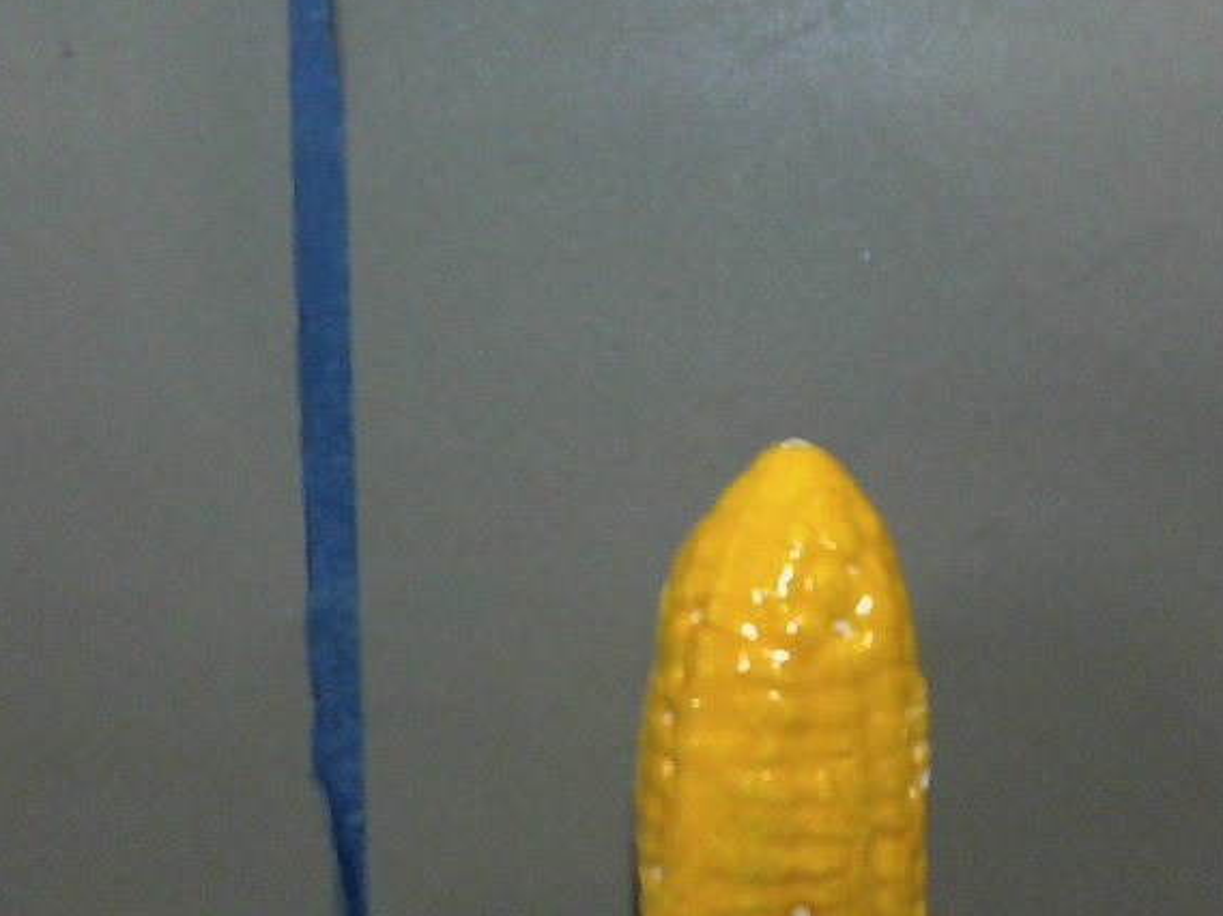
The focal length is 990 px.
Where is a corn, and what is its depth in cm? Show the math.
Pixel: (783, 749)
Endpoints: (645, 713), (927, 713)
Size in the image = 927 - 645 = 282 px
Real size ~ 3.6 cm
Depth = focal length * real size / size in the image = 990 * 3.6 / 282 = 12.6 cm
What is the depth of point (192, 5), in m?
0.177
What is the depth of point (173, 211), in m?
0.179
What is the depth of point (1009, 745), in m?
0.175
